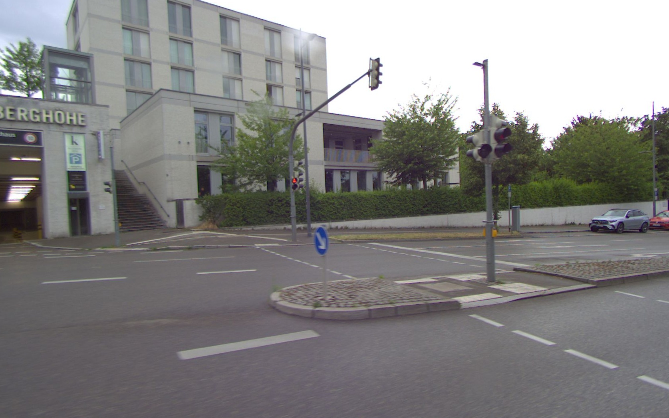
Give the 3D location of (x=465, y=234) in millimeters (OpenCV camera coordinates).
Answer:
(7147, 1358, 21431)

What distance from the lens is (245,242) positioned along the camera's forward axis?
1654 centimetres

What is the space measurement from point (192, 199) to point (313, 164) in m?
12.2

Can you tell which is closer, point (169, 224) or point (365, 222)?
point (169, 224)

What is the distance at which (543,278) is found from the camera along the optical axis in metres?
7.78

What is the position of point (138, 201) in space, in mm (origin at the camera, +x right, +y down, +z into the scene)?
(-13330, -521, 26736)

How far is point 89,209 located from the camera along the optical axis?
72.8ft

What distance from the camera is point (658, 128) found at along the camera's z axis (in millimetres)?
51673

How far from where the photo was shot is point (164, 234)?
19.0 m

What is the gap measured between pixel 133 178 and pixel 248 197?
1261cm

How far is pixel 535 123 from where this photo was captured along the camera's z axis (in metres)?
23.3

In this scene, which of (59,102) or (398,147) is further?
(398,147)

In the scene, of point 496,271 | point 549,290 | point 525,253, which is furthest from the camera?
point 525,253

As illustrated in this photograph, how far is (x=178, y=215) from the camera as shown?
2301 centimetres

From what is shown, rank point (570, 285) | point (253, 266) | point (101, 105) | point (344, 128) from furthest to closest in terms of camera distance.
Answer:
point (344, 128) → point (101, 105) → point (253, 266) → point (570, 285)

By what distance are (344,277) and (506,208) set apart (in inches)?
1131

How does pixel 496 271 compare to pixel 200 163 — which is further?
pixel 200 163

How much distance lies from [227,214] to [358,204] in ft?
28.7

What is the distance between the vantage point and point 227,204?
22634mm

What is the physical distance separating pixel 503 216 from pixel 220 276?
95.3 feet

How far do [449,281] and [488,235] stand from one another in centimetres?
131

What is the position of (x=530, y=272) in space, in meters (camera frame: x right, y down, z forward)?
(4.20, 1.30, 8.42)

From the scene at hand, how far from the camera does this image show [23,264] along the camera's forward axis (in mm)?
9901
